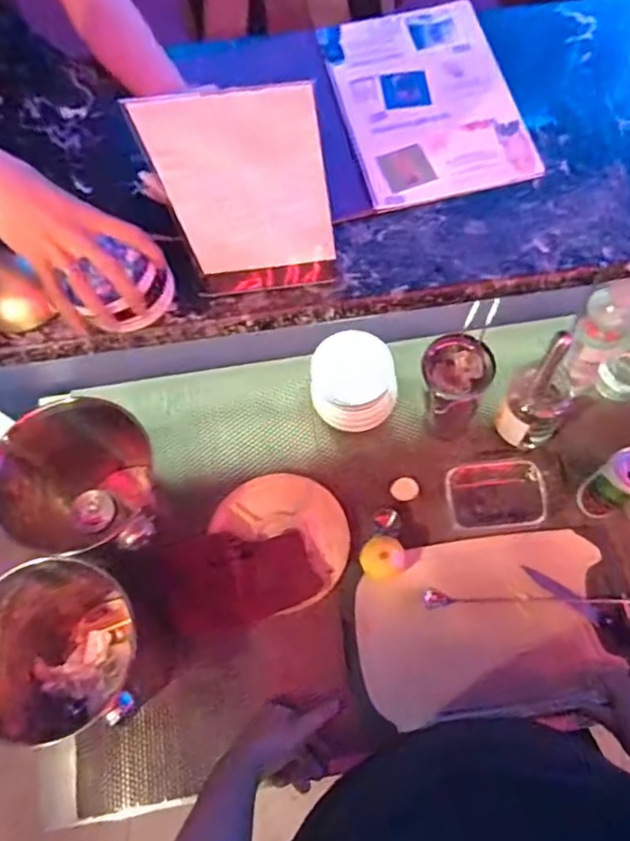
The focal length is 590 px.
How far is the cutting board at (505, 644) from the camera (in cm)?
80.5
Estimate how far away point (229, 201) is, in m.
0.537
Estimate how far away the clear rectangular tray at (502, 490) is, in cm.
85.6
